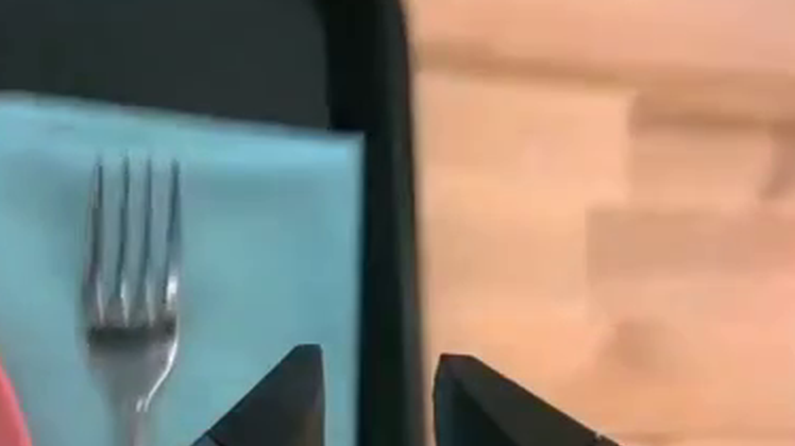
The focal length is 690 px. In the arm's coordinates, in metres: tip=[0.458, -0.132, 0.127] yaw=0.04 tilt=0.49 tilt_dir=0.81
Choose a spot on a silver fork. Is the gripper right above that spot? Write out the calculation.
Silver fork: pixel (126, 294)
Spot straight below the gripper: (226, 318)
Gap right in the image ≈ -0.029 m
Gap up in the image ≈ 0.008 m
Image right, in the arm's axes = (cos(yaw), sin(yaw)) = (cos(0.04), sin(0.04)) = (0.999, 0.040)
Image up, in the arm's axes = (-sin(yaw), cos(yaw)) = (-0.040, 0.999)
Move = gap right × image right + gap up × image up = -0.029 × (0.999, 0.040) + 0.008 × (-0.040, 0.999) = (-0.029, 0.007) m
Goal = tip + move = (0.458, -0.132) + (-0.029, 0.007) = (0.429, -0.125) m
Length of the move = √((-0.029)² + 0.007²) = 0.030 m
Lined up (within 0.02 m)? 0.030 ≥ 0.02, so no
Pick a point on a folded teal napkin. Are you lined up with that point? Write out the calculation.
Folded teal napkin: pixel (249, 251)
Spot straight below the gripper: (226, 318)
Gap right in the image ≈ 0.008 m
Gap up in the image ≈ 0.021 m
Image right, in the arm's axes = (cos(yaw), sin(yaw)) = (cos(0.04), sin(0.04)) = (0.999, 0.040)
Image up, in the arm's axes = (-sin(yaw), cos(yaw)) = (-0.040, 0.999)
Move = gap right × image right + gap up × image up = 0.008 × (0.999, 0.040) + 0.021 × (-0.040, 0.999) = (0.007, 0.021) m
Goal = tip + move = (0.458, -0.132) + (0.007, 0.021) = (0.465, -0.111) m
Length of the move = √(0.007² + 0.021²) = 0.022 m
Lined up (within 0.02 m)? 0.022 ≥ 0.02, so no
